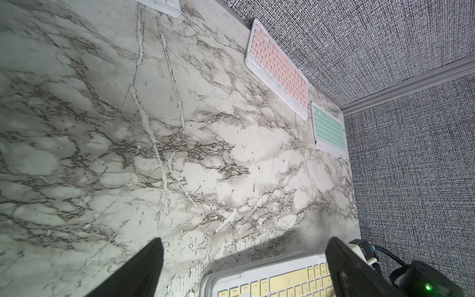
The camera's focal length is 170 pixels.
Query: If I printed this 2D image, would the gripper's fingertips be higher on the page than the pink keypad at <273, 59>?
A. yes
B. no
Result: B
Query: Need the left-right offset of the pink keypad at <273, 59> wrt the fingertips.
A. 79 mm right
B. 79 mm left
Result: A
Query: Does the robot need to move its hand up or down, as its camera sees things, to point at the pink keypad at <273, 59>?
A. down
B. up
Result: B
